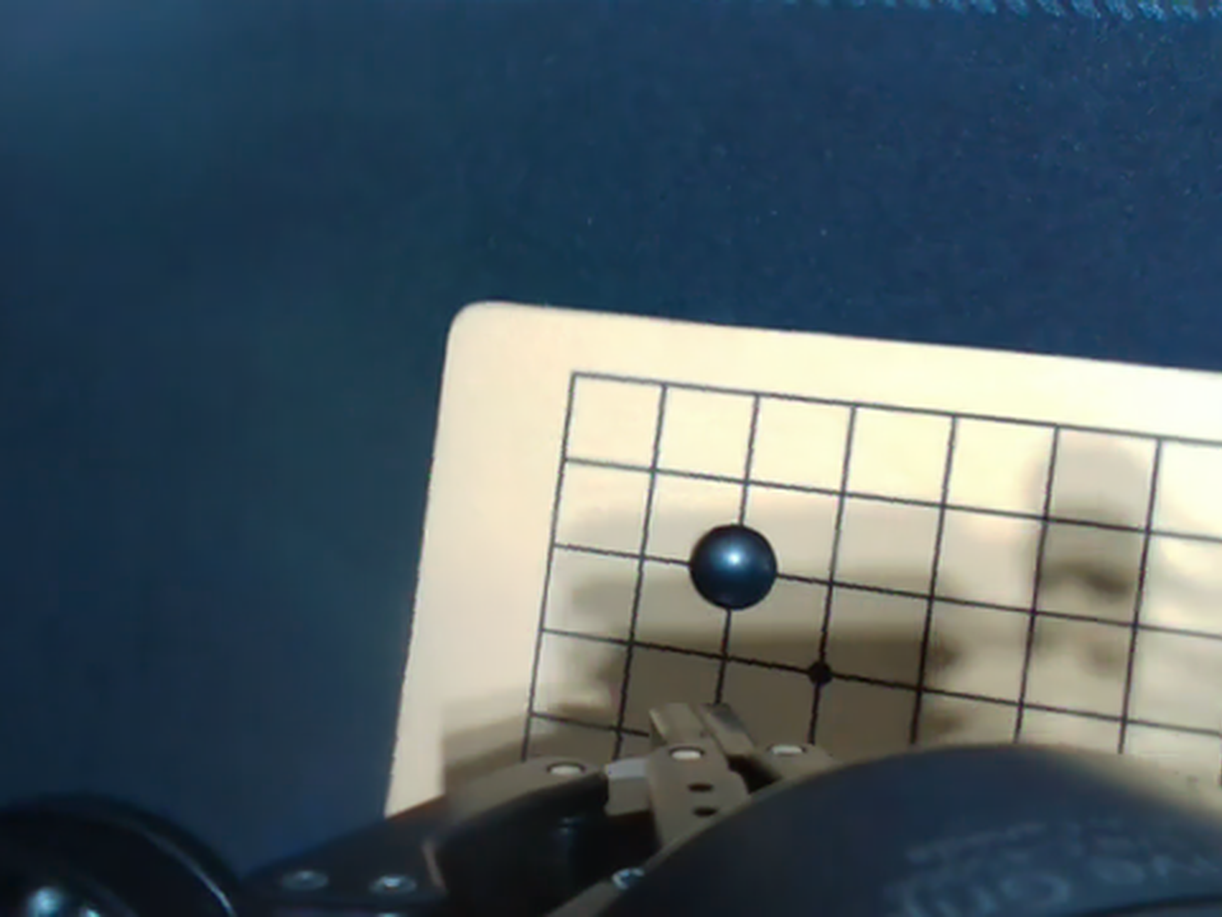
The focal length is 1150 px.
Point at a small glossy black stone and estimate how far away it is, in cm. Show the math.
Location: (731, 559)
Opposite edges: (691, 568), (775, 568)
Span in the image = 775 - 691 = 84 px
Actual span ~ 2.1 cm
Distance from the camera = focal length * actual span / span in the image = 1150 * 2.1 / 84 = 28.8 cm
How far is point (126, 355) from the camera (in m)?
0.32
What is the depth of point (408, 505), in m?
0.31
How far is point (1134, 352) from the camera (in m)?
0.28
